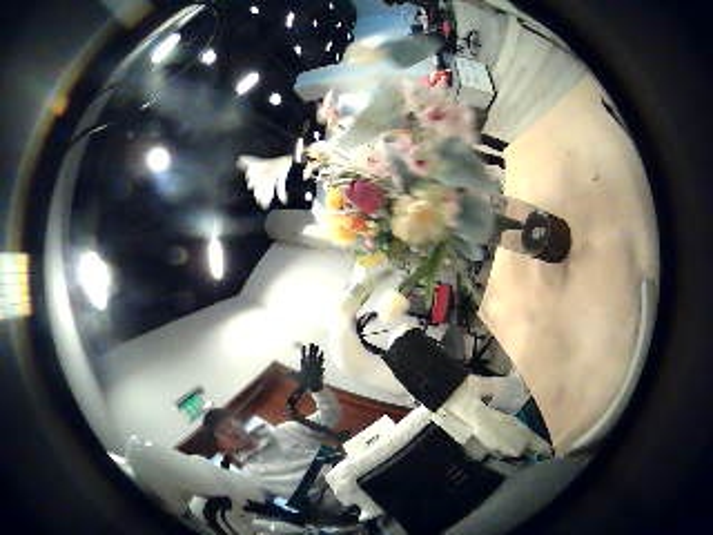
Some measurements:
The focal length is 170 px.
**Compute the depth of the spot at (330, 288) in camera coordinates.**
I'd estimate 7.5 ft.

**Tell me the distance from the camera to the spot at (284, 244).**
Close to 9.9 ft.

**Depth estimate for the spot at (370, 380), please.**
About 1.4 ft from the camera.

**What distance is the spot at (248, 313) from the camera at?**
It's 6.5 ft away.

